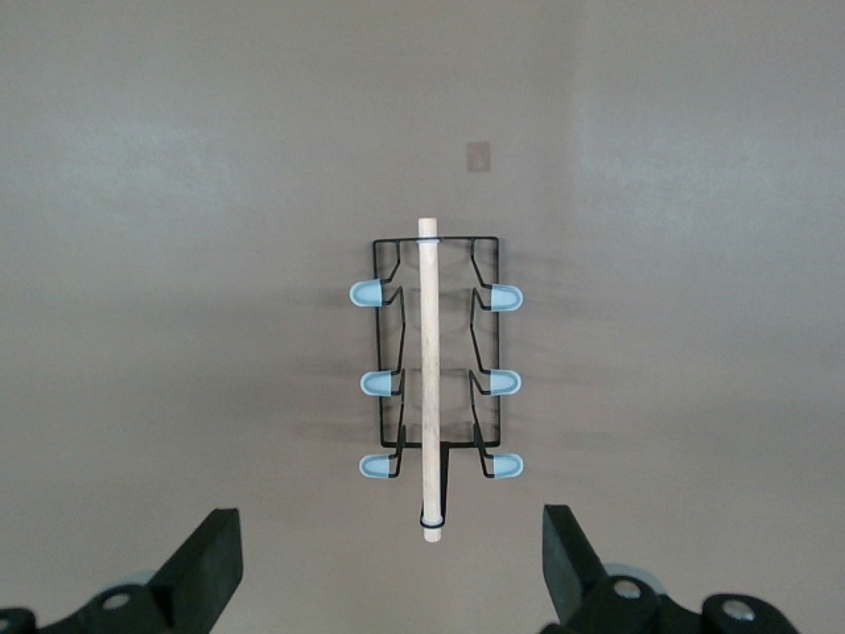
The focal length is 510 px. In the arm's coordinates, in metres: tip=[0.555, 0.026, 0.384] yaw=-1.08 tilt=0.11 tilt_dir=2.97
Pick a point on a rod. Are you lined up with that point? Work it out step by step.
Rod: at (429, 276)
Spot straight below the gripper: (434, 350)
Offset right in the image ≈ -0.002 m
Offset up in the image ≈ 0.058 m
Image right, in the arm's axes = (cos(yaw), sin(yaw)) = (cos(-1.08), sin(-1.08)) = (0.471, -0.882)
Image up, in the arm's axes = (-sin(yaw), cos(yaw)) = (0.882, 0.471)
Move = offset right · image right + offset up · image up = -0.002 · (0.471, -0.882) + 0.058 · (0.882, 0.471) = (0.050, 0.029) m
Goal = tip + move = (0.555, 0.026) + (0.050, 0.029) = (0.605, 0.055) m
Distance to move = √(0.050² + 0.029²) = 0.058 m
Lined up (within 0.02 m)? 0.058 ≥ 0.02, so no
